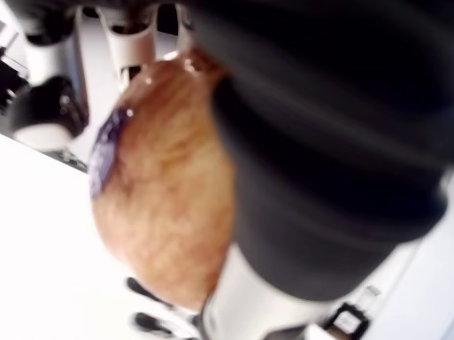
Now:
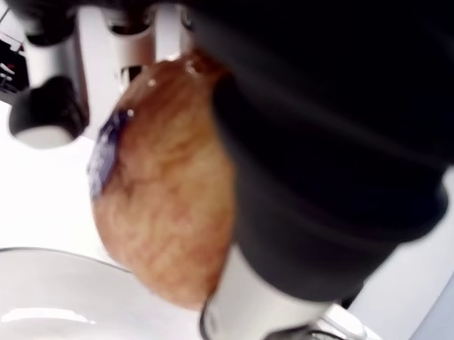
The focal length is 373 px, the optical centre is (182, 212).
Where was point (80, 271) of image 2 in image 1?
out of view
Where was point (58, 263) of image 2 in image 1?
out of view
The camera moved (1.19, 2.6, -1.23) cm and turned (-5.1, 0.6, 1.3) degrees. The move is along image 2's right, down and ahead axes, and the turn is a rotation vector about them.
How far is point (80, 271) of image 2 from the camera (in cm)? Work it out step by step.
Match in image 1: out of view, so can't triangulate
Depth ≈ 15.8 cm
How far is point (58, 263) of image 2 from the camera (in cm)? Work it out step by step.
Match in image 1: out of view, so can't triangulate
Depth ≈ 15.0 cm
